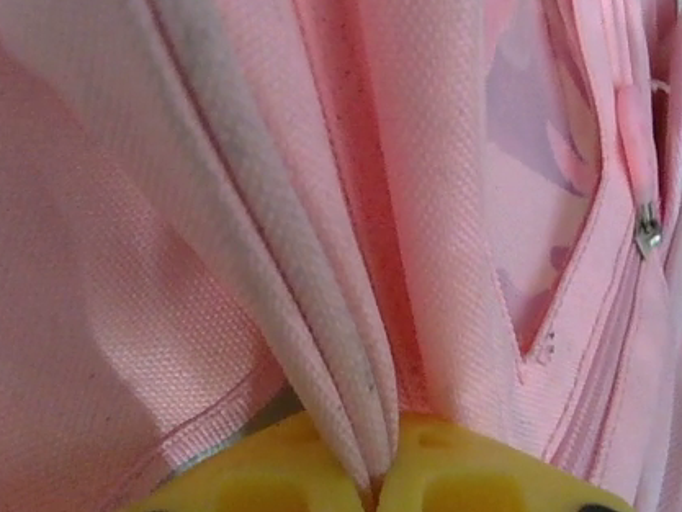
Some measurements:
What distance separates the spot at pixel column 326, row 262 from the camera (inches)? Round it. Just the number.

3

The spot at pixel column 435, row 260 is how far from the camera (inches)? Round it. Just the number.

3

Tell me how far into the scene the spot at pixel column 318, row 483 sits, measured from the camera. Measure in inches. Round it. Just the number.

3

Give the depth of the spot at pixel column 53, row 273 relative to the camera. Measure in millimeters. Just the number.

86

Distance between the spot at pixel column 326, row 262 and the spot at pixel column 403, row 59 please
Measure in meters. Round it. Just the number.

0.03

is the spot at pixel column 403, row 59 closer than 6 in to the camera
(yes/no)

Yes

